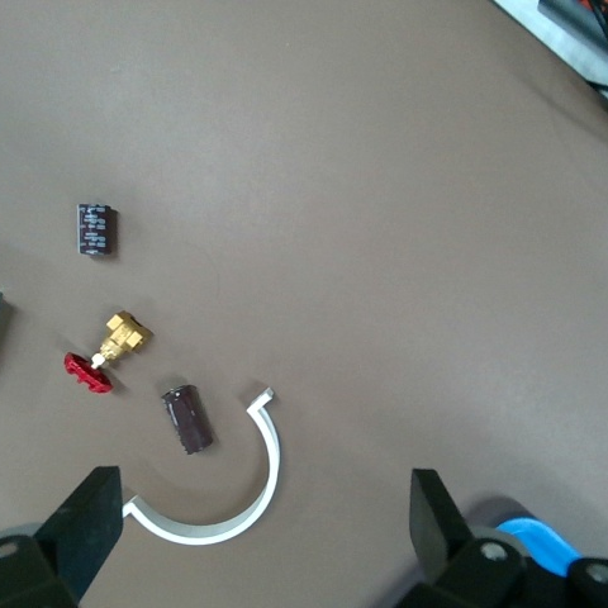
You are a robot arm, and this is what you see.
- teleop here, will the dark brown capacitor at <184, 405> fit between the pads at 2 cm open? True or false?
- false
- length the dark brown capacitor at <184, 405> please
Round it.
- ~6 cm
- how far the dark brown capacitor at <184, 405> from the white curved clip at <181, 532>
Round it.
- ~13 cm
- Depth to the white curved clip at <181, 532>, please. Round it.
- ~48 cm
